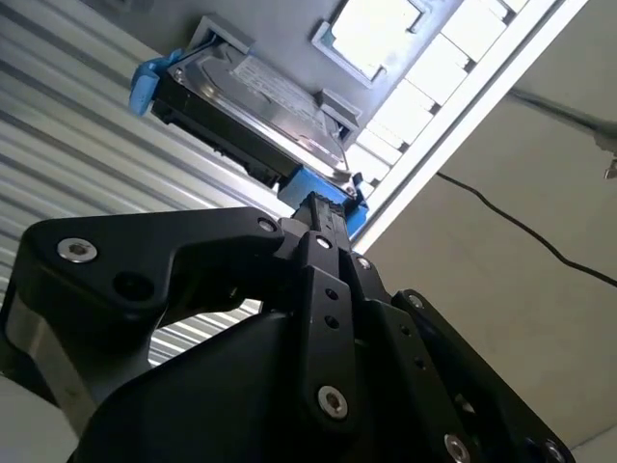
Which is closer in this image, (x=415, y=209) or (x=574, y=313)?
(x=415, y=209)

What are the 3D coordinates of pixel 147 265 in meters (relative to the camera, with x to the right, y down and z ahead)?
(-0.032, 0.007, 0.077)

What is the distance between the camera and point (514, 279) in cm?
134.8

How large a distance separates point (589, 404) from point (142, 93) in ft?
7.794

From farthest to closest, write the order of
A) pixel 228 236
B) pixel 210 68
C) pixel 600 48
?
pixel 600 48 → pixel 210 68 → pixel 228 236

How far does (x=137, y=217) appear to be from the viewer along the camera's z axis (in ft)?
0.291

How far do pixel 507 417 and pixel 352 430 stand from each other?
4.4 cm

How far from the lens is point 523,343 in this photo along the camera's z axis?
1.544m

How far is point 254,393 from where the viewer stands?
69mm

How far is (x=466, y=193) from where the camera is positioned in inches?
45.79

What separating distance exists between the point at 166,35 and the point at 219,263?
0.245m

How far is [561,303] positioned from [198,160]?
1.533 meters

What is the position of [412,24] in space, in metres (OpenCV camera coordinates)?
(0.074, -0.143, 0.265)

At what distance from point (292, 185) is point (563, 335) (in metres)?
1.742

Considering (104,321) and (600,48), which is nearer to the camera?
(104,321)

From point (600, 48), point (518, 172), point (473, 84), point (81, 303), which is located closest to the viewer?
point (81, 303)

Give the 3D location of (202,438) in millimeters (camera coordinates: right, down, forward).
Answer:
(-16, 31, 57)

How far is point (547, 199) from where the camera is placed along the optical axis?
1.144 meters

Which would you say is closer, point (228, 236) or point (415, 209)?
point (228, 236)

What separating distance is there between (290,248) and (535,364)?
188.3 cm

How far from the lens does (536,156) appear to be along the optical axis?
42.13 inches

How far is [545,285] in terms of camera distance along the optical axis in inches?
53.47

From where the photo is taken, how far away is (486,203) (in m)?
1.155
